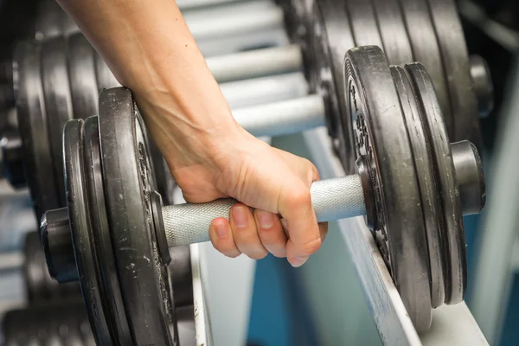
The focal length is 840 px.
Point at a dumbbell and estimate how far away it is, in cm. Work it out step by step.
Location: (380, 192)
Edge pixels: (41, 230), (480, 171)
Apparent size = √((480 - 41)² + (230 - 171)²) = 443 px
Real size ≈ 29.8 cm
Distance from the camera = focal length · real size / apparent size = 840 · 29.8 / 443 = 56.5 cm
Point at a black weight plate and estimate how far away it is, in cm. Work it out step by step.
Location: (389, 178)
Edge pixels: (363, 48), (423, 329)
Apparent size = √((423 - 363)² + (329 - 48)²) = 287 px
Real size ≈ 19.4 cm
Distance from the camera = focal length · real size / apparent size = 840 · 19.4 / 287 = 56.8 cm
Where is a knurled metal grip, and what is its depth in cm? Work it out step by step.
Location: (205, 213)
Edge pixels: (165, 225), (362, 194)
Apparent size = √((362 - 165)² + (225 - 194)²) = 199 px
Real size ≈ 14.5 cm
Distance from the camera = focal length · real size / apparent size = 840 · 14.5 / 199 = 61.2 cm
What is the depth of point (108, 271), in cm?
55.0
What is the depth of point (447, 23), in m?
0.75
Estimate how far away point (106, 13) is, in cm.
59.4
